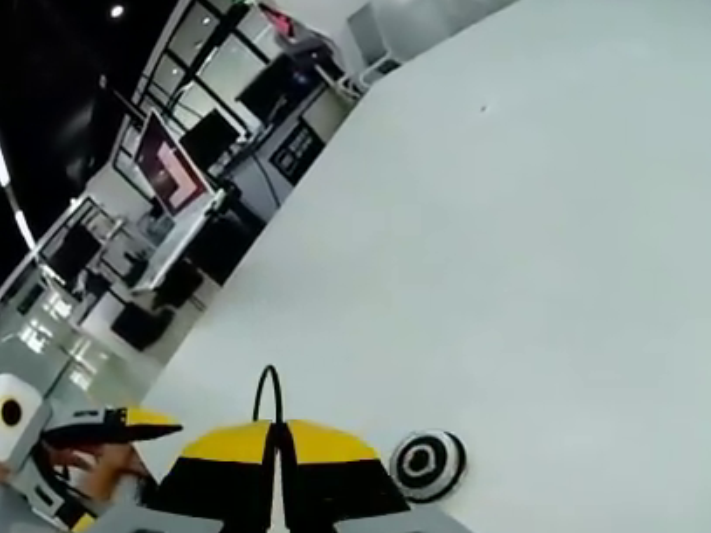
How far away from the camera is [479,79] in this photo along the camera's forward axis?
1.793ft

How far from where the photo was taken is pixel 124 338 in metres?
3.032

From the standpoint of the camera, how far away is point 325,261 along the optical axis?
0.467 metres

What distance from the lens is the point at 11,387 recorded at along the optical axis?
7.12 inches

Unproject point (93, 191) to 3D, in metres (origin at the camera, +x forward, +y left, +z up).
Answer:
(4.101, 3.594, 1.014)

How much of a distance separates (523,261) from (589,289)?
0.209 ft

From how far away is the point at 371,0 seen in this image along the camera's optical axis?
1.752m

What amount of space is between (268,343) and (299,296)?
0.230 feet

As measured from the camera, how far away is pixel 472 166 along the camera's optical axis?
391 mm

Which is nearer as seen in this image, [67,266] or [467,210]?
[467,210]

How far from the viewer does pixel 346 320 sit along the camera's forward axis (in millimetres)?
352

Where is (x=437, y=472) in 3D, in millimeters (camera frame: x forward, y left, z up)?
(172, -48, -108)

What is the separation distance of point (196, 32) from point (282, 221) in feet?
11.304

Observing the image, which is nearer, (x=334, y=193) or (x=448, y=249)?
(x=448, y=249)

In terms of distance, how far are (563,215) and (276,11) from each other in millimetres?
2398

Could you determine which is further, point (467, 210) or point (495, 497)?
point (467, 210)

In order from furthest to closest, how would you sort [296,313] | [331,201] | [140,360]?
1. [140,360]
2. [331,201]
3. [296,313]

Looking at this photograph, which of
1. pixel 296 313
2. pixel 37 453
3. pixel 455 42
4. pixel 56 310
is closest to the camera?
pixel 37 453

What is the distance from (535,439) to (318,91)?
2.410m

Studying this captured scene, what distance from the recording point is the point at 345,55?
210.7cm

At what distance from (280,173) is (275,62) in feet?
4.275

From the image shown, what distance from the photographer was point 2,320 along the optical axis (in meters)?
3.099

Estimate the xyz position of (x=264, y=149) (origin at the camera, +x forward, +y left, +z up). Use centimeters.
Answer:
(201.2, 51.3, 67.8)
